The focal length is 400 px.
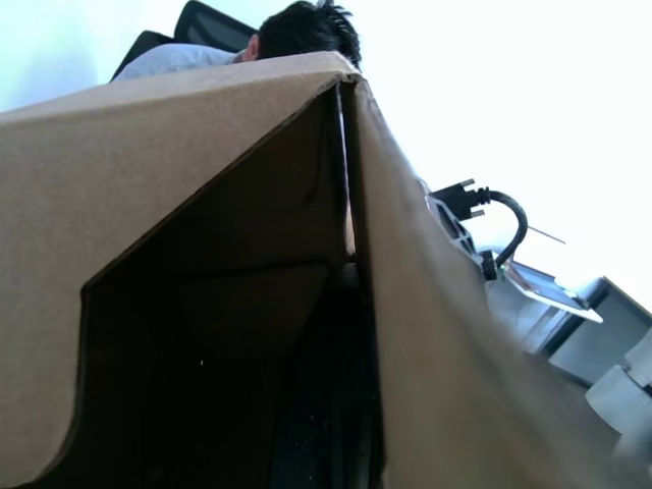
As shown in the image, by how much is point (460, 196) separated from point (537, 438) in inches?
7.29

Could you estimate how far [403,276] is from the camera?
51 mm

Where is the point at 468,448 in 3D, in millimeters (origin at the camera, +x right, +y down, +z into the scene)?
(14, 20, 39)

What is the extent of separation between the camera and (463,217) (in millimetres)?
209

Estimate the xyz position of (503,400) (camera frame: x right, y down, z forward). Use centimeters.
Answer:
(1.6, 1.5, 3.7)

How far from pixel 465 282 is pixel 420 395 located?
0.048 feet

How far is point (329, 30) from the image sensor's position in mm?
736

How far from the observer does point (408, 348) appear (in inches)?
1.95

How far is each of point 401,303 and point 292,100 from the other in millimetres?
31

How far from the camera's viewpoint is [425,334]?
4.6cm

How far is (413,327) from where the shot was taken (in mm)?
48

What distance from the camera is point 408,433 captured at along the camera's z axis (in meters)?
0.05

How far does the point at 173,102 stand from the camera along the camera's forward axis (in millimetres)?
52

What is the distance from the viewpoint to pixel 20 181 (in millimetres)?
50

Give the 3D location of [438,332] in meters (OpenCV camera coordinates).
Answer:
(0.012, 0.010, 0.044)
